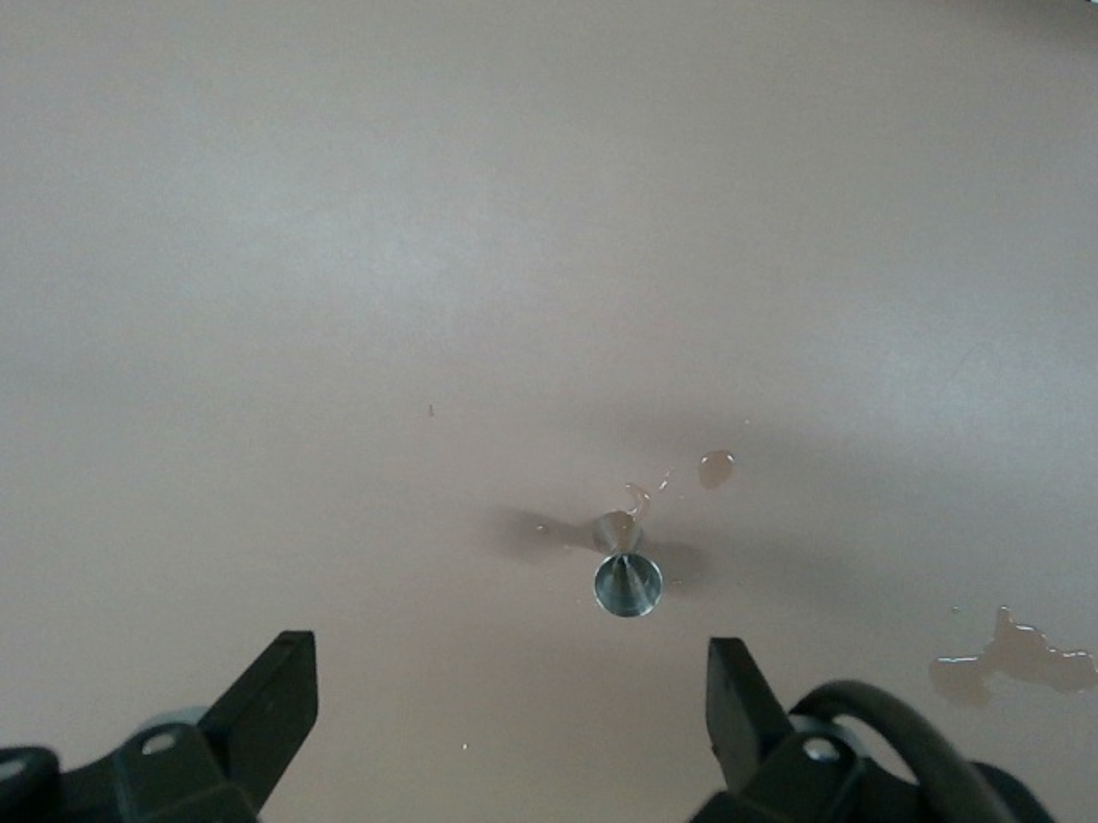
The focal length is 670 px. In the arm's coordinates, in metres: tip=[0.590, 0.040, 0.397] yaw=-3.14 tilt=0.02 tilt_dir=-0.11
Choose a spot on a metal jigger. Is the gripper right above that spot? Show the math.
Metal jigger: pixel (627, 578)
Spot straight below the gripper: (553, 450)
Offset right in the picture ≈ 0.054 m
Offset up in the picture ≈ -0.081 m
Picture right, in the arm's axes = (cos(yaw), sin(yaw)) = (cos(-3.14), sin(-3.14)) = (-1.000, -0.002)
Picture up, in the arm's axes = (-sin(yaw), cos(yaw)) = (0.002, -1.000)
Move = offset right × picture right + offset up × picture up = 0.054 × (-1.000, -0.002) + (-0.081) × (0.002, -1.000) = (-0.054, 0.081) m
Goal = tip + move = (0.590, 0.040) + (-0.054, 0.081) = (0.536, 0.121) m
Distance to move = √((-0.054)² + 0.081²) = 0.097 m
Lined up (within 0.02 m)? 0.097 ≥ 0.02, so no
